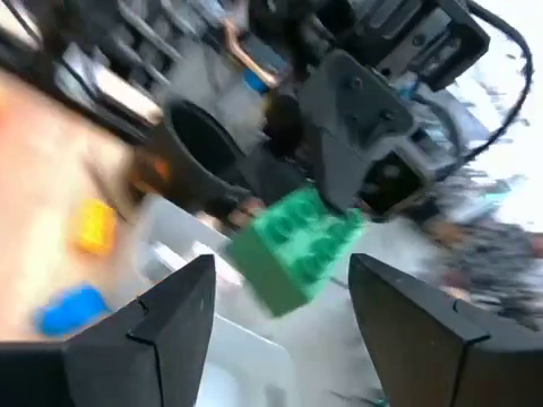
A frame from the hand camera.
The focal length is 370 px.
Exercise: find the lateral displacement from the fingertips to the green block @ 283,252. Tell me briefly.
For the green block @ 283,252: 0.2 cm right.
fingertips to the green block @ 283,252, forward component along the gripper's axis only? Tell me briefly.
I'd say 1.3 cm.
